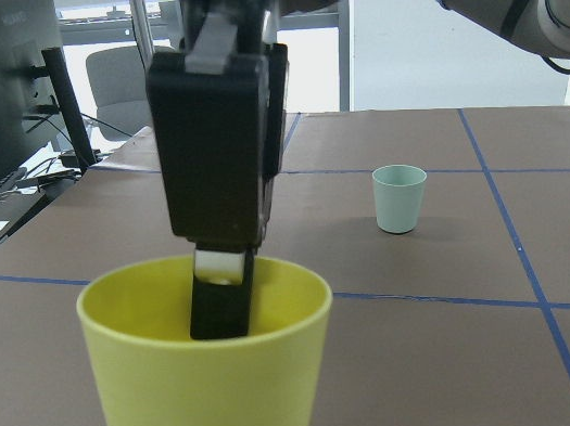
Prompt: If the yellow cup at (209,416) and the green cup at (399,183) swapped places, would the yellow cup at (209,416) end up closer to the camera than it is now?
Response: No.

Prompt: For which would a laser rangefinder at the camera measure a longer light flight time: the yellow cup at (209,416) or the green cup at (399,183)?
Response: The green cup.

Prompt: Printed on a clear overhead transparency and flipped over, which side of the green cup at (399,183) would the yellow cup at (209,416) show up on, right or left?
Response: Right.

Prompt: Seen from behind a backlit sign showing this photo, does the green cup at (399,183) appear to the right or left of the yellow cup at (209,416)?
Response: Left.

